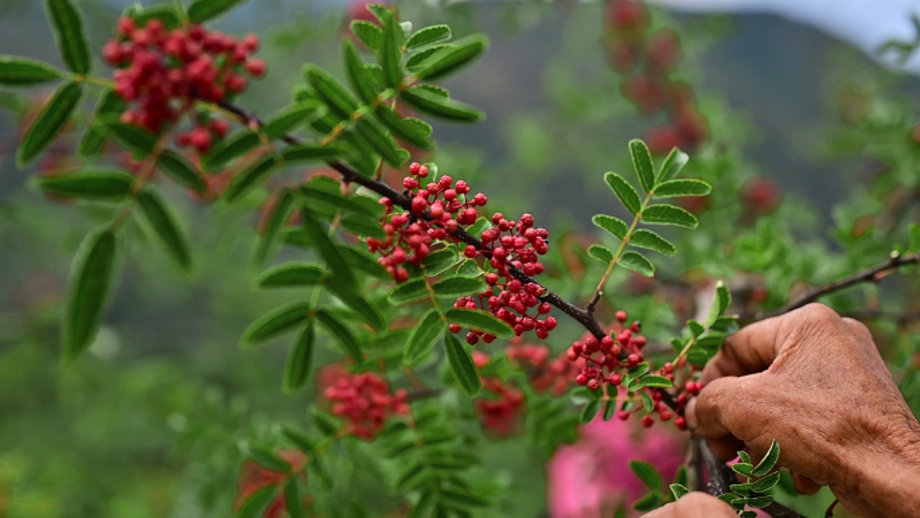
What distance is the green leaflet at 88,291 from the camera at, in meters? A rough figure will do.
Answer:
0.27 m
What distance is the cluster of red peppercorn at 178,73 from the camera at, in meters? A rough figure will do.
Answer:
0.28 m
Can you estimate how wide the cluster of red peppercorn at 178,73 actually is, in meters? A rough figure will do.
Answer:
0.05 m
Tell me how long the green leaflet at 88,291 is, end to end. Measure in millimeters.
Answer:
43 mm
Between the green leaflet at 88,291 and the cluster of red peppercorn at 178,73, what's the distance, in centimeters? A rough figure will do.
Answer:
8 cm
